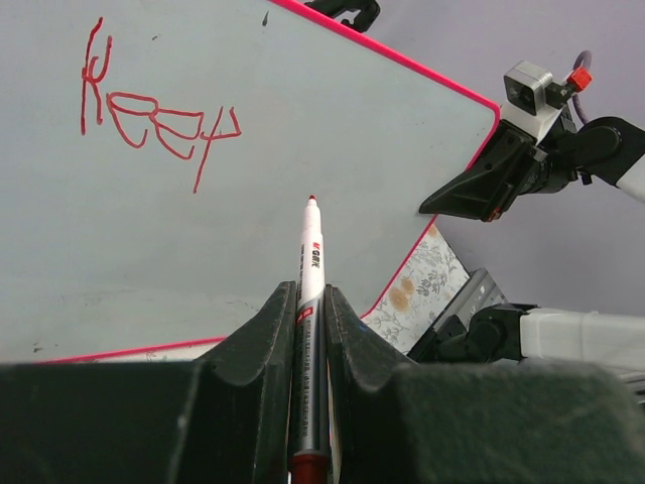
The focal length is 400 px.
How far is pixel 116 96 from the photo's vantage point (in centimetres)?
20.6

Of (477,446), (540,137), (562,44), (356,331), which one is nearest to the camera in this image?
(477,446)

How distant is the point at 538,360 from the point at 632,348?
94 mm

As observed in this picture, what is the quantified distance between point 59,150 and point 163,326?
0.593 ft

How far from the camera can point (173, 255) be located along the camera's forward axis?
297mm

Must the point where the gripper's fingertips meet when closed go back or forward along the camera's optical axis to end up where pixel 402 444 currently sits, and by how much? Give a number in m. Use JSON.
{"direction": "back", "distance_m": 0.114}

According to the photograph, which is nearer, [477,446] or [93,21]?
[477,446]

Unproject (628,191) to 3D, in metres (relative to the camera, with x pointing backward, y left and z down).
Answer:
(-0.398, -0.320, -0.056)

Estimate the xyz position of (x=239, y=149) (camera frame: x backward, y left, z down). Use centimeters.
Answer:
(-26.3, 5.0, -6.4)

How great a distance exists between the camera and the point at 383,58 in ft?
0.877

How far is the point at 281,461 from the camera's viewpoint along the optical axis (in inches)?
3.15

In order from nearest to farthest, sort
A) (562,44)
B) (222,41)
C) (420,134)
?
(222,41) → (420,134) → (562,44)

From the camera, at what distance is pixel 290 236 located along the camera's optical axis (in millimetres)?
348

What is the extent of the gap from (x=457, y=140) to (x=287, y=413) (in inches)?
13.33

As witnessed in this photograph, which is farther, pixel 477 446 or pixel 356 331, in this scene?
pixel 356 331

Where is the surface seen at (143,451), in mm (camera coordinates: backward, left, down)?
(-30, 13, 16)

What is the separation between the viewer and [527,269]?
0.760 meters

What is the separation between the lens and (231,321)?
38.8 centimetres

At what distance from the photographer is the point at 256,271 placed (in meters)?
0.357

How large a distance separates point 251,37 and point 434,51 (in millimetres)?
614

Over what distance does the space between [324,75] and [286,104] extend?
3.0cm

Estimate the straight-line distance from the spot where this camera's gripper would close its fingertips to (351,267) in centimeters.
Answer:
28.2

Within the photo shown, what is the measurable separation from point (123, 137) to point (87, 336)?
6.82 inches

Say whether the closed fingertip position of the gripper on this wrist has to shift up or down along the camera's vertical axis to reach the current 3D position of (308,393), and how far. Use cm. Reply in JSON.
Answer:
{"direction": "down", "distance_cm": 1.8}

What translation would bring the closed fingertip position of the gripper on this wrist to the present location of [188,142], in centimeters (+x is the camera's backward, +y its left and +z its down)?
(-9.4, 7.6, -8.1)

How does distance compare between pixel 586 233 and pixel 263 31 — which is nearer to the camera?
pixel 263 31

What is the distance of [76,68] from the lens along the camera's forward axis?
0.623 feet
